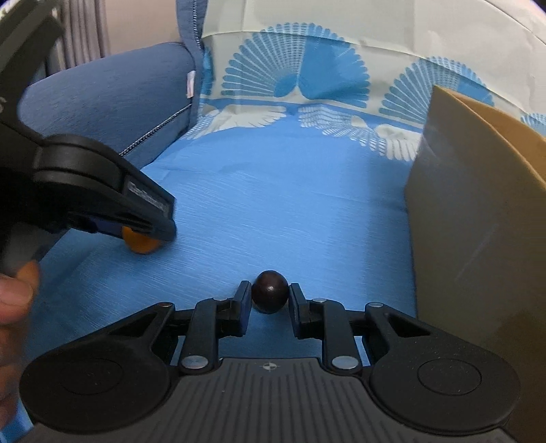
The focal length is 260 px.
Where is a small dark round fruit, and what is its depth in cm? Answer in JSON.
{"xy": [270, 291], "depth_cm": 13.2}
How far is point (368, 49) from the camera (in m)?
0.348
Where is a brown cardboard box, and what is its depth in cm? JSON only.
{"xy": [471, 222], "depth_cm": 11.9}
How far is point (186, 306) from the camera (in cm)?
17.3
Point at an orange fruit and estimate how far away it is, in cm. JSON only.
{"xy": [142, 246], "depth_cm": 18.8}
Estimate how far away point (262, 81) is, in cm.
42.2
